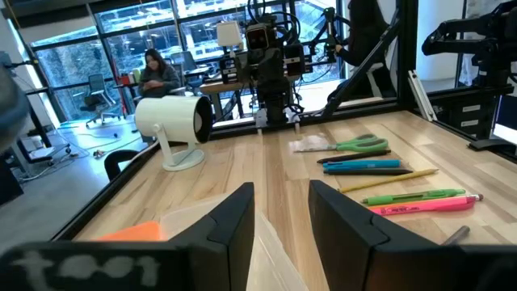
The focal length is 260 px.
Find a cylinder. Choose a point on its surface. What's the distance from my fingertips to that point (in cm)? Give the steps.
Where the fingertips would meet: pixel (284, 193), depth ≈ 11.0 cm
Cylinder: pixel (173, 121), depth ≈ 56.0 cm
Ahead = object depth - fingertip depth = 56.0 - 11.0 = 45.0 cm
Right of the fingertips ≈ -19.7 cm
Down from the fingertips ≈ -7.6 cm
Total distance = √(ahead² + right² + down²) = √(45.0² + (-19.7)² + (-7.6)²) = 49.7 cm
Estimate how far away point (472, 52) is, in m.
0.693
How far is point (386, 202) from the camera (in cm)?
37.1
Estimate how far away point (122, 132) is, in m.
4.055
